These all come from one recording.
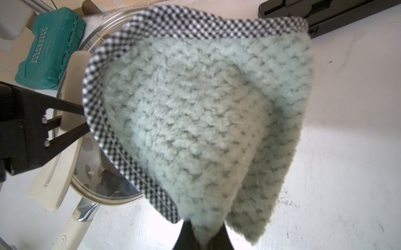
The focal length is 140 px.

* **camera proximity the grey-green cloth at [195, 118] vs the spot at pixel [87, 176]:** the grey-green cloth at [195, 118]
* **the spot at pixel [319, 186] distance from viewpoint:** 20 cm
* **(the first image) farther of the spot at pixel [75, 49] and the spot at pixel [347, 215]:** the spot at pixel [75, 49]
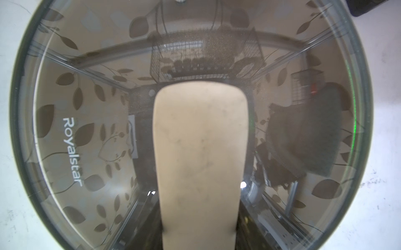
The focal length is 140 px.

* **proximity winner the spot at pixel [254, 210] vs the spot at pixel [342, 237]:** the spot at pixel [254, 210]
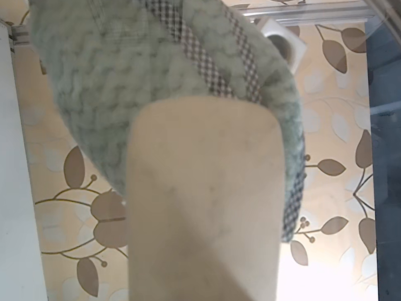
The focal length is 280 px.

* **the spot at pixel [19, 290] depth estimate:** 58 cm
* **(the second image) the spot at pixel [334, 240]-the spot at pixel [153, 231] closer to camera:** the spot at pixel [153, 231]
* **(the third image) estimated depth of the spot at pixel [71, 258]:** 76 cm
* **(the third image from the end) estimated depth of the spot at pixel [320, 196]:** 20 cm
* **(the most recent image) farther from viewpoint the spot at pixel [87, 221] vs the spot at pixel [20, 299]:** the spot at pixel [87, 221]
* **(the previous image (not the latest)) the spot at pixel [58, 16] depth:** 8 cm
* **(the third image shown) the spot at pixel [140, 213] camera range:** 7 cm
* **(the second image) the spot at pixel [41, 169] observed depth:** 10 cm
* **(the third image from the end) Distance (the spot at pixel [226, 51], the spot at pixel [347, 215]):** 26 cm
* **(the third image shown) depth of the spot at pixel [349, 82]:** 79 cm
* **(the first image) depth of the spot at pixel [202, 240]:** 6 cm
